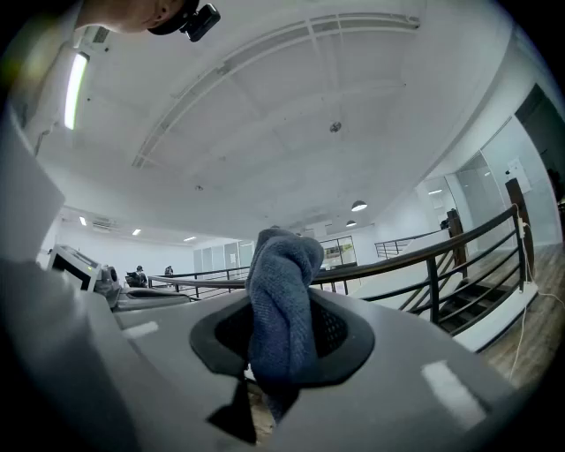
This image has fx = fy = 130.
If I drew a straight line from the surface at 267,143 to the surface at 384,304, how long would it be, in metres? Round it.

3.92

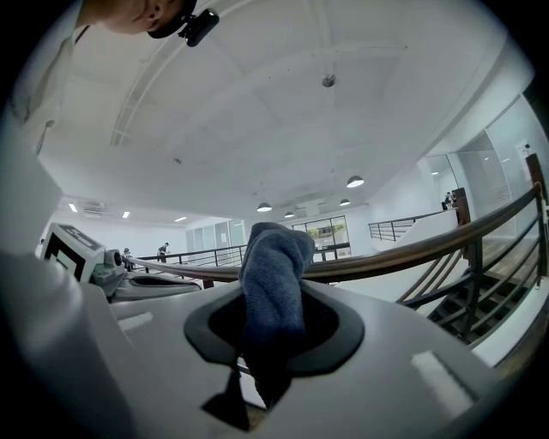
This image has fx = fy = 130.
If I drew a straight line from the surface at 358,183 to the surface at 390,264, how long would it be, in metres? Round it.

3.68

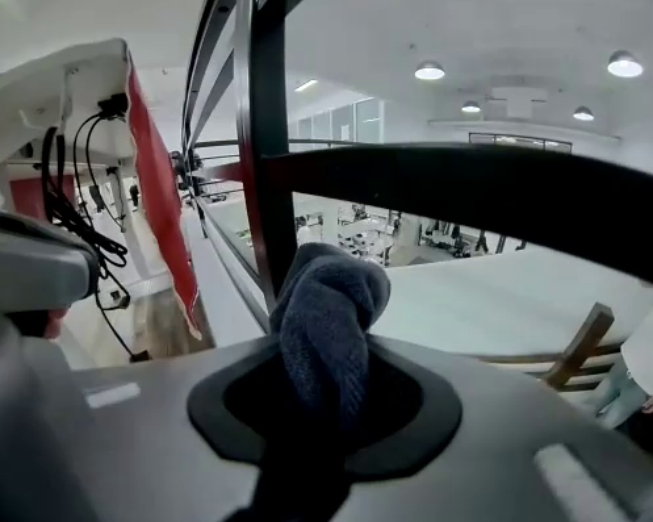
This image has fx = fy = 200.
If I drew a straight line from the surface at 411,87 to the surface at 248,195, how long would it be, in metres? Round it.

6.37

